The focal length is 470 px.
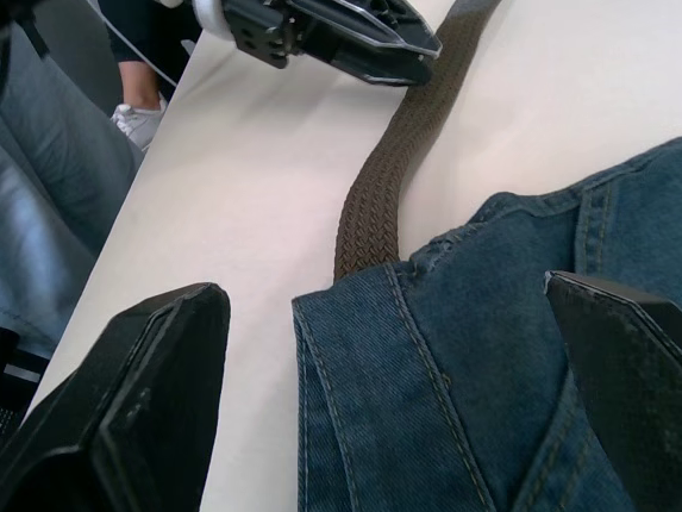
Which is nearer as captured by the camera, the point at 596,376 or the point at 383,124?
the point at 596,376

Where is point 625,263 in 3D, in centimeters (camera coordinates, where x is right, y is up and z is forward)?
(10.5, -0.3, 16.9)

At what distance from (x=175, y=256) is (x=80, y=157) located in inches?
18.14

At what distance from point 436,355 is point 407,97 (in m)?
0.150

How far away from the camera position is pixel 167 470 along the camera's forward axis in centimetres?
6.5

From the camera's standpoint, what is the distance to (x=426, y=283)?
0.162 meters

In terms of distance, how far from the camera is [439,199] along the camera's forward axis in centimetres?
22.3

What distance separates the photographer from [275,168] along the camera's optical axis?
251mm

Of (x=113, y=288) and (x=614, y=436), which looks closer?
(x=614, y=436)

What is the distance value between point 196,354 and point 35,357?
0.586 metres

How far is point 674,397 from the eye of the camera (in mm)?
62

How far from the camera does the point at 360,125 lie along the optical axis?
253 millimetres

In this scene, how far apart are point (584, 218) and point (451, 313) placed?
0.072m

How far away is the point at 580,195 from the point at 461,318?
81 mm

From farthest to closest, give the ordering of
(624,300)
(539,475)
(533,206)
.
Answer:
1. (533,206)
2. (539,475)
3. (624,300)

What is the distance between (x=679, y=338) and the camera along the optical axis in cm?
6.5

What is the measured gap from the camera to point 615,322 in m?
0.074

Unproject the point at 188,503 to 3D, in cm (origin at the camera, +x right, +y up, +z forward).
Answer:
(-2.3, -3.8, 7.1)

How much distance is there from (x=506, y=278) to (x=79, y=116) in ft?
1.990

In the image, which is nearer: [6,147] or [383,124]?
[383,124]

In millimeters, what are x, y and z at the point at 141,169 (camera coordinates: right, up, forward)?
(-119, 52, 281)

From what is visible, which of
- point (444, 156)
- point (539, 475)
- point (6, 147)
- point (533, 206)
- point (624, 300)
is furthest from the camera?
point (6, 147)

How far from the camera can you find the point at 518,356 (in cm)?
14.2
